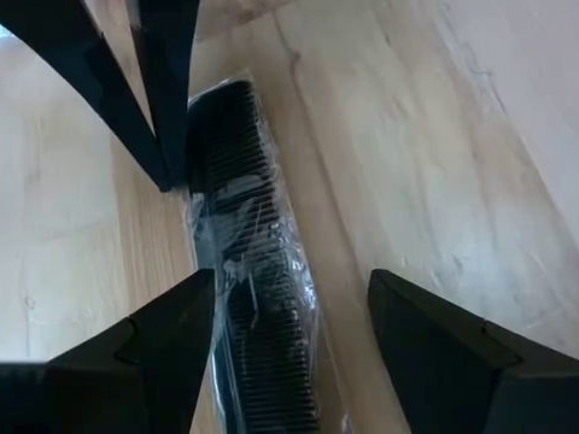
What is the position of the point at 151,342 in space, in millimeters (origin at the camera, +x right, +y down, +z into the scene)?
(-23, 21, 64)

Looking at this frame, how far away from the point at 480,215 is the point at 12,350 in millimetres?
161

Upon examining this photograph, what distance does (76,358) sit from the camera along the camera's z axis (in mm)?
58

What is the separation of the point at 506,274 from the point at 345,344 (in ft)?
0.148

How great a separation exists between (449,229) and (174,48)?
0.097m

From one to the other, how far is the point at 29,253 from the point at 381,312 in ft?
0.430

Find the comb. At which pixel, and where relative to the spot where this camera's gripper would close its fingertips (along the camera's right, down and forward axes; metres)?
[250,277], offset (-0.013, 0.000, 0.010)

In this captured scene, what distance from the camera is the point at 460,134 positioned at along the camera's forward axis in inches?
4.63

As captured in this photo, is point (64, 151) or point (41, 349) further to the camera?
point (64, 151)

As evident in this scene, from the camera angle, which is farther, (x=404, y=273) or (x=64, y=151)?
(x=64, y=151)

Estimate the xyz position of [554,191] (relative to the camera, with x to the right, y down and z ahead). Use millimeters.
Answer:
(69, -7, 108)

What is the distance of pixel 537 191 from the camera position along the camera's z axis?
109 millimetres

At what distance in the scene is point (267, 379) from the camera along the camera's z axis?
0.111 metres

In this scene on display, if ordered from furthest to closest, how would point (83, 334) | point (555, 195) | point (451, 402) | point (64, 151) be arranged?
point (64, 151) → point (83, 334) → point (555, 195) → point (451, 402)

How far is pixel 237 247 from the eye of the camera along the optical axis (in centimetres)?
12.3

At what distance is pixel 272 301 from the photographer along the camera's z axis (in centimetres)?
11.7

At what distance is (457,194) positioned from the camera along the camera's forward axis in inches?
4.46

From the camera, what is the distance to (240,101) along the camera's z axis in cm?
13.7
